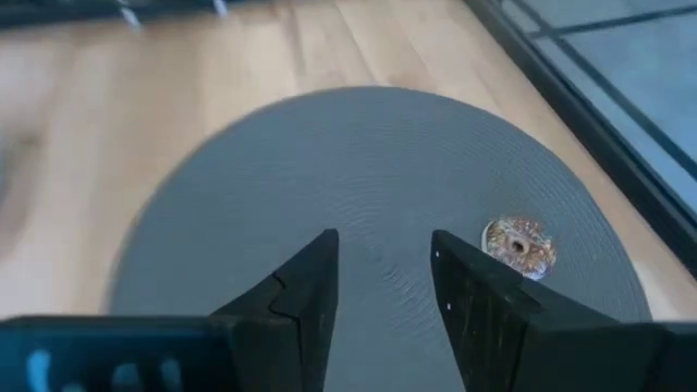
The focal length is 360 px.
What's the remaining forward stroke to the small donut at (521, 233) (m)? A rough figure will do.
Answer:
0.14m.
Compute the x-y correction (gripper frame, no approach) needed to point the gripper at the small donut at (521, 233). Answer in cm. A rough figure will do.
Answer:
Right by 12cm, down by 6cm.
